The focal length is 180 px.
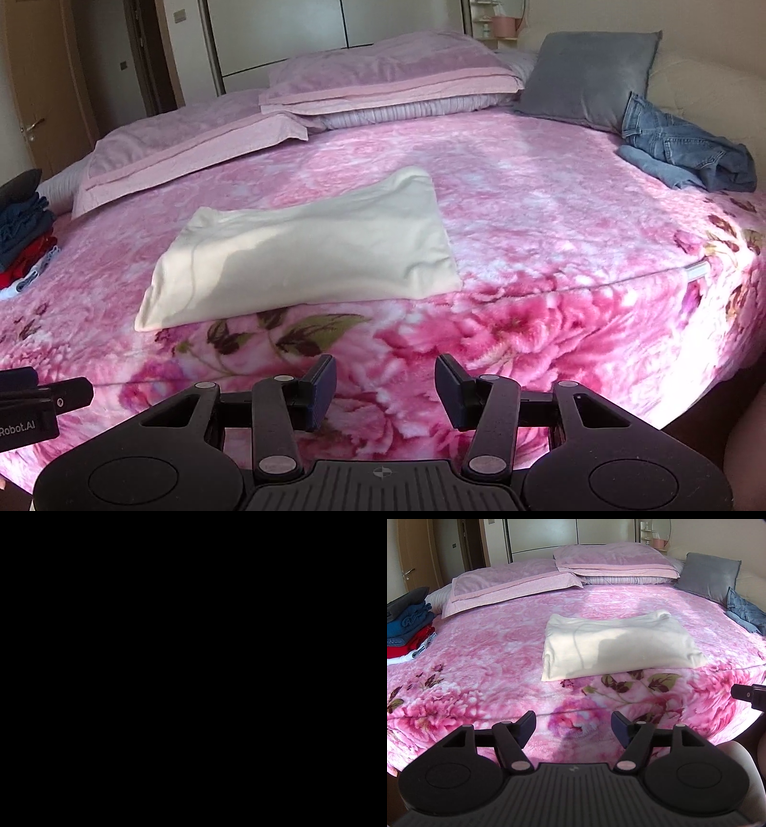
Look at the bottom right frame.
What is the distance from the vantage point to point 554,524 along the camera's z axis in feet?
5.62

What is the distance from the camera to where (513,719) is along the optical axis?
26.9 centimetres

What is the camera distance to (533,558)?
1978mm

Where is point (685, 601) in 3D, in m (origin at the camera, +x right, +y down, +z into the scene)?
(0.565, -0.365, 0.744)

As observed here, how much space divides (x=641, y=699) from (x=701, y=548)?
1571 millimetres

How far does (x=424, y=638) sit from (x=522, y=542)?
6.671ft

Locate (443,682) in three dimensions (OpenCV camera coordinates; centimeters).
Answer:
(-31.3, 2.5, 33.5)

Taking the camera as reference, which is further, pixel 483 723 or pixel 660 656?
pixel 660 656

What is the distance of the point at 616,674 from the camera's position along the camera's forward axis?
335 mm

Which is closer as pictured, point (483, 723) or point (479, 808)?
point (479, 808)

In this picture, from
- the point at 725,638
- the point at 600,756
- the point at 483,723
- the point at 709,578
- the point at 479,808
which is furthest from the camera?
the point at 709,578

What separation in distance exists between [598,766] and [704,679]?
0.36 metres

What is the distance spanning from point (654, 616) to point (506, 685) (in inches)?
17.32

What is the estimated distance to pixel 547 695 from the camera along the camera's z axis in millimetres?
302

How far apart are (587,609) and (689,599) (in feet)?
2.01

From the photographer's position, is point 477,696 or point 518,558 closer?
point 477,696

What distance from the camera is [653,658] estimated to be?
1.115 feet

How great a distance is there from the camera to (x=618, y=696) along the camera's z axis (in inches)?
11.64

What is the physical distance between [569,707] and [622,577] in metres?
0.93

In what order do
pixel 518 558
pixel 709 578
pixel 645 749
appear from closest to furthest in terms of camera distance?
pixel 645 749 < pixel 709 578 < pixel 518 558

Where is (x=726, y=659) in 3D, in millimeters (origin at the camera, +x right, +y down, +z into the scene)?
(400, -34, 349)

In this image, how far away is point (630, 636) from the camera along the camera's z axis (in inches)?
14.50

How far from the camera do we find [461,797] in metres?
0.04
